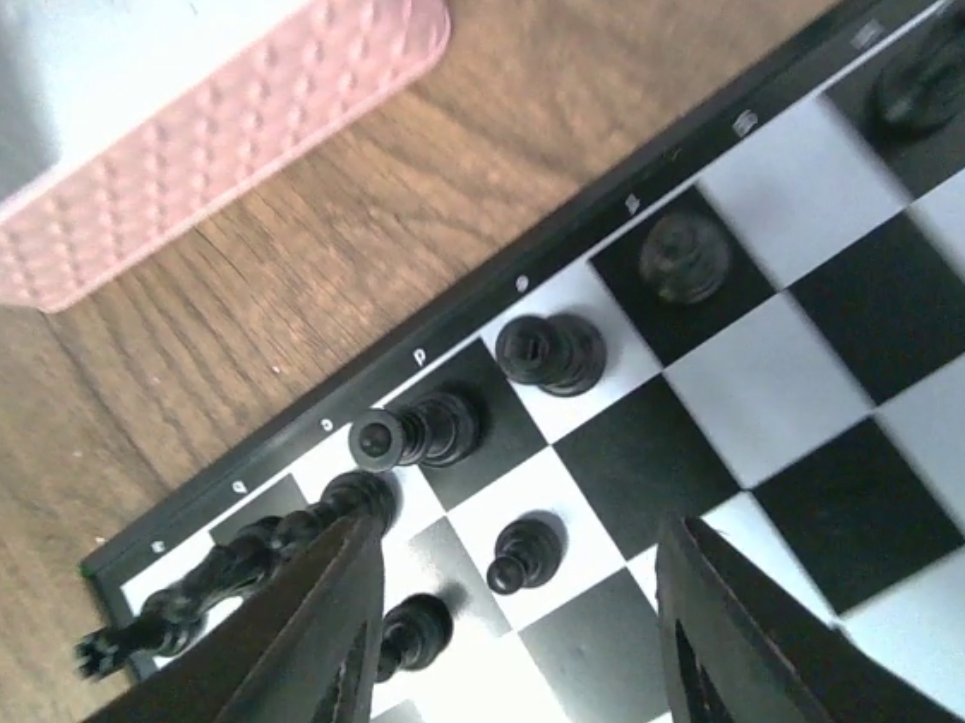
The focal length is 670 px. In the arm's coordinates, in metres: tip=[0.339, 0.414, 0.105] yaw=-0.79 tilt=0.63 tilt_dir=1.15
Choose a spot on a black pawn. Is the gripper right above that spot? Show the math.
Black pawn: pixel (528, 547)
Going straight down, the gripper lands at: (586, 501)
Error right in the image ≈ -0.013 m
Error up in the image ≈ -0.010 m
Image right, in the arm's axes = (cos(yaw), sin(yaw)) = (cos(-0.79), sin(-0.79)) = (0.704, -0.710)
Image up, in the arm's axes = (-sin(yaw), cos(yaw)) = (0.710, 0.704)
Move = error right × image right + error up × image up = -0.013 × (0.704, -0.710) + (-0.010) × (0.710, 0.704) = (-0.016, 0.002) m
New position = tip + move = (0.339, 0.414) + (-0.016, 0.002) = (0.323, 0.416) m
Distance to move = √((-0.016)² + 0.002²) = 0.016 m
Lined up (within 0.02 m)? 0.016 < 0.02, so yes
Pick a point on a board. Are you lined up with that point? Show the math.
Board: pixel (851, 410)
Going straight down, the gripper lands at: (586, 501)
Error right in the image ≈ 0.057 m
Error up in the image ≈ 0.021 m
Image right, in the arm's axes = (cos(yaw), sin(yaw)) = (cos(-0.79), sin(-0.79)) = (0.704, -0.710)
Image up, in the arm's axes = (-sin(yaw), cos(yaw)) = (0.710, 0.704)
Move = error right × image right + error up × image up = 0.057 × (0.704, -0.710) + 0.021 × (0.710, 0.704) = (0.055, -0.026) m
New position = tip + move = (0.339, 0.414) + (0.055, -0.026) = (0.394, 0.388) m
Distance to move = √(0.055² + (-0.026)²) = 0.061 m
Lined up (within 0.02 m)? 0.061 ≥ 0.02, so no
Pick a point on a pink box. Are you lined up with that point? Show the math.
Pink box: pixel (83, 211)
Going straight down, the gripper lands at: (586, 501)
Error right in the image ≈ -0.133 m
Error up in the image ≈ 0.074 m
Image right, in the arm's axes = (cos(yaw), sin(yaw)) = (cos(-0.79), sin(-0.79)) = (0.704, -0.710)
Image up, in the arm's axes = (-sin(yaw), cos(yaw)) = (0.710, 0.704)
Move = error right × image right + error up × image up = -0.133 × (0.704, -0.710) + 0.074 × (0.710, 0.704) = (-0.041, 0.147) m
New position = tip + move = (0.339, 0.414) + (-0.041, 0.147) = (0.298, 0.561) m
Distance to move = √((-0.041)² + 0.147²) = 0.153 m
Lined up (within 0.02 m)? 0.153 ≥ 0.02, so no
